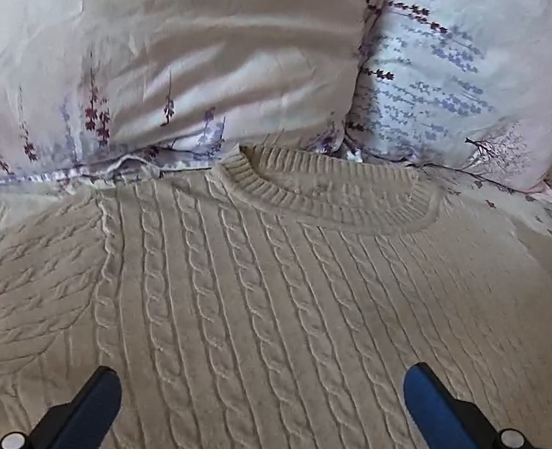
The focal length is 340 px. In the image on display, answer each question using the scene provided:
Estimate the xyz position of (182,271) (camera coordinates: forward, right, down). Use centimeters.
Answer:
(20.9, -5.9, 2.9)

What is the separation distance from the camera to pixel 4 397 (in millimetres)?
110

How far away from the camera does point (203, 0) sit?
0.691ft

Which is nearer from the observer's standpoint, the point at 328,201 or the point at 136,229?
the point at 136,229

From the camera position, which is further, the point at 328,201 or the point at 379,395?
the point at 328,201

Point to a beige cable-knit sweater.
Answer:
(266, 301)

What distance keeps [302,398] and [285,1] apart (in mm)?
288

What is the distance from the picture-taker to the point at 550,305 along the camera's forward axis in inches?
10.20

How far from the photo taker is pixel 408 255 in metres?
0.27

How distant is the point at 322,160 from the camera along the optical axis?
0.33 m

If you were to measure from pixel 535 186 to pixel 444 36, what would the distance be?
12.56 inches

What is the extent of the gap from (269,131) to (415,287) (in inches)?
6.83

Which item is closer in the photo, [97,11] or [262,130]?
[97,11]

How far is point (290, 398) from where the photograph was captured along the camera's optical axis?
160 mm

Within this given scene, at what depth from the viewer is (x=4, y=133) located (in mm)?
204

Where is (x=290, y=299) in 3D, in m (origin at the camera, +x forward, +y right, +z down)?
(0.210, 0.010, 0.046)

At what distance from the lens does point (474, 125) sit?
0.36 metres

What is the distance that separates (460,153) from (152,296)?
0.39 meters
